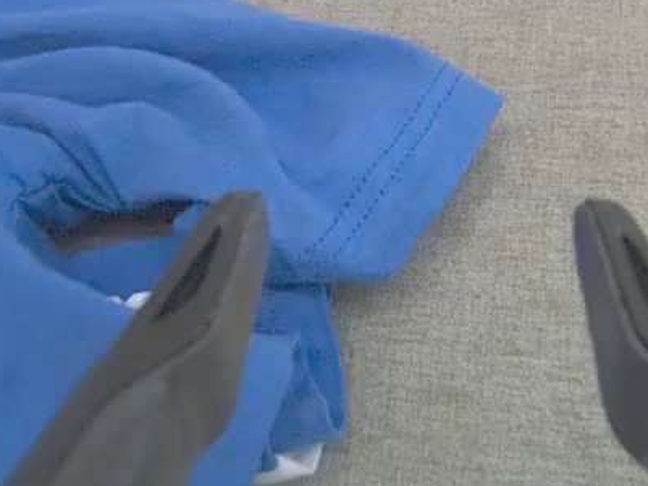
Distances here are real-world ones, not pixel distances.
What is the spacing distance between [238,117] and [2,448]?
8.5cm

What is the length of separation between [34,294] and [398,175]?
0.081 meters

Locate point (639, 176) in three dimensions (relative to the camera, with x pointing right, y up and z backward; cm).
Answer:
(7.9, 1.6, -19.4)

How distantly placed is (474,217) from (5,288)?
0.107 meters

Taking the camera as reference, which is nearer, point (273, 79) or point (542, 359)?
point (542, 359)

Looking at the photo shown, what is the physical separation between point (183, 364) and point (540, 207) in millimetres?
132

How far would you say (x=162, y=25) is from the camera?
0.219m

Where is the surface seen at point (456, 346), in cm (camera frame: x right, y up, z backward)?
(3.0, -2.3, -18.2)

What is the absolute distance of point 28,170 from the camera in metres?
0.196

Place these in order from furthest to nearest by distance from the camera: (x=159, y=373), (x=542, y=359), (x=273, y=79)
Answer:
(x=273, y=79) > (x=542, y=359) > (x=159, y=373)

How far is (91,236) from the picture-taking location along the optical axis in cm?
20.4

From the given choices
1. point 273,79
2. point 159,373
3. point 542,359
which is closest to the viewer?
point 159,373

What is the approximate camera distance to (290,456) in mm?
174

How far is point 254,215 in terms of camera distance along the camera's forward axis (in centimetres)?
10.2

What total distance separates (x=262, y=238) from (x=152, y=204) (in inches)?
4.04

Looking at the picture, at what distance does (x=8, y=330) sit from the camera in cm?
16.8

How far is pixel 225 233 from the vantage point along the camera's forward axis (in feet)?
0.326

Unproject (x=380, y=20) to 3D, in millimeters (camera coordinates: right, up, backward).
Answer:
(18, 70, -246)

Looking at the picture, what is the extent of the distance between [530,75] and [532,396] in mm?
95

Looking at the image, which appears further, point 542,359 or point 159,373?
point 542,359

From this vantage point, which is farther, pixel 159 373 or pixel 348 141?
pixel 348 141

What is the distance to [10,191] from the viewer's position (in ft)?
0.634

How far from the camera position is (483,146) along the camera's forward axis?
21.0 cm
